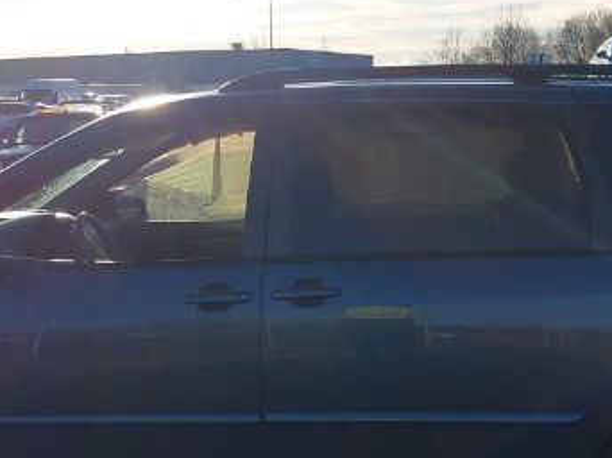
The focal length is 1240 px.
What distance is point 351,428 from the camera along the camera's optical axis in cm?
472

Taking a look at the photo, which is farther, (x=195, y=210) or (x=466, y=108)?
(x=195, y=210)

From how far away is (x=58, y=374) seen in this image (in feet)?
15.8

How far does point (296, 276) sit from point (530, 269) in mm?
892

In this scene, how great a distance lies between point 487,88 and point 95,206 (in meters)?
1.76

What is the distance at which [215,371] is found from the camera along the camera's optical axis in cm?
474

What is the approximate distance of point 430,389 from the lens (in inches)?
184

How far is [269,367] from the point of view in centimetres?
471

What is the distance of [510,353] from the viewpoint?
4.66 meters

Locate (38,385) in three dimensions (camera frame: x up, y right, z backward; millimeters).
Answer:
(-611, -1043, -4842)

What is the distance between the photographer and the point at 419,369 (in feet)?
15.3

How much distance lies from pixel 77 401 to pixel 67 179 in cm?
108

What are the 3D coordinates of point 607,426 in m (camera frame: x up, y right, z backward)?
(-0.75, 1.15, -4.68)

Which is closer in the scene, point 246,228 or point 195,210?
point 246,228

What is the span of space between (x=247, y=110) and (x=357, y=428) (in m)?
1.34

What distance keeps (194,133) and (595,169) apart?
5.24 ft

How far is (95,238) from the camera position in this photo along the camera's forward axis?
525 centimetres

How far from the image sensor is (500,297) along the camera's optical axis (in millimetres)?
4670

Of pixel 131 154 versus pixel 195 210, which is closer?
pixel 131 154

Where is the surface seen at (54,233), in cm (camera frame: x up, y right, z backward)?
(-2, -100, -499)

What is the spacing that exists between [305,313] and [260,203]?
19.2 inches
